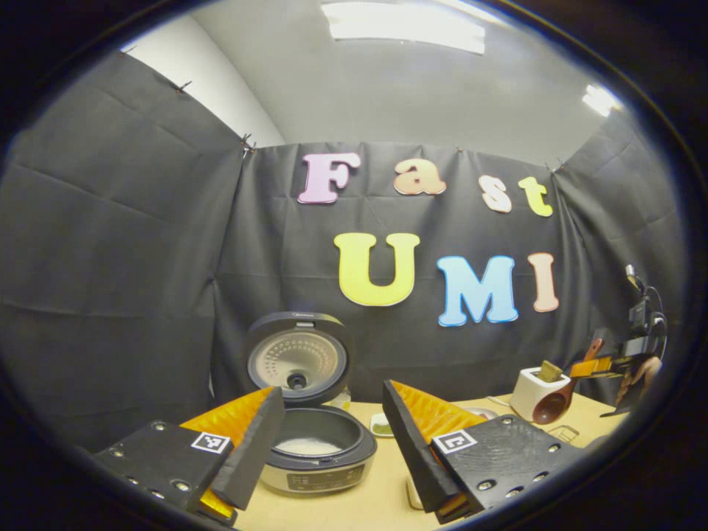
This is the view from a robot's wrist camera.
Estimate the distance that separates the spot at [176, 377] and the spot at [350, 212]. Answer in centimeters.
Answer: 112.1 cm
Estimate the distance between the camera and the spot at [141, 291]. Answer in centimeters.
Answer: 56.7 cm
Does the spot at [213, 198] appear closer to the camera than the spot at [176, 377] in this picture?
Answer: nope
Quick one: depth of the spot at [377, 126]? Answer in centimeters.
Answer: 246.5 cm
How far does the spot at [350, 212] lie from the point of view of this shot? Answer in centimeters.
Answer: 105.2 cm
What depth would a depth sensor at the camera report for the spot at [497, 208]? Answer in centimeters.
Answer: 97.7 cm
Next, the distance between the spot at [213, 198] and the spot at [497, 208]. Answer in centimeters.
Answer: 139.4 cm
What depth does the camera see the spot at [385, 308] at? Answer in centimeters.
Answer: 91.3 cm
